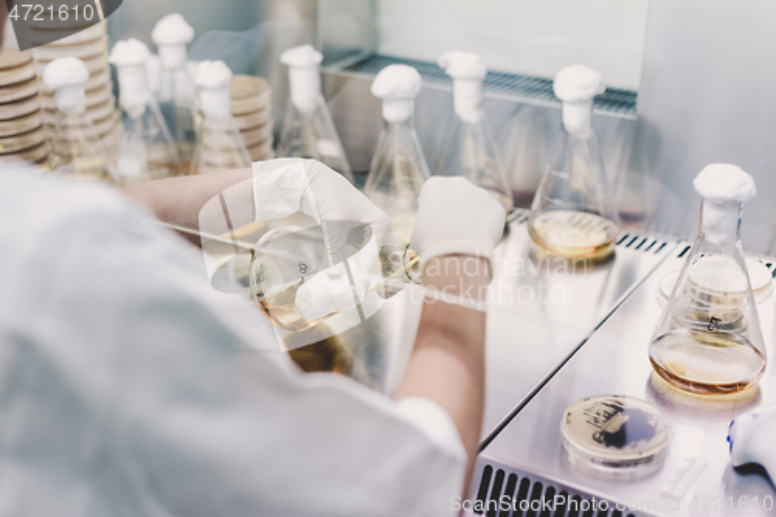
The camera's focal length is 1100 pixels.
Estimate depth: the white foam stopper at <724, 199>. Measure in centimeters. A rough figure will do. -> 84 cm
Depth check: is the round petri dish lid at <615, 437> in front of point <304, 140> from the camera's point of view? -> Yes
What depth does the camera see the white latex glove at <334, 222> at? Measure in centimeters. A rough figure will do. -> 90 cm
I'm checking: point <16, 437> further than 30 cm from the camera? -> Yes
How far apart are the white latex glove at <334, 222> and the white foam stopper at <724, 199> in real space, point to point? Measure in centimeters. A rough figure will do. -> 31 cm
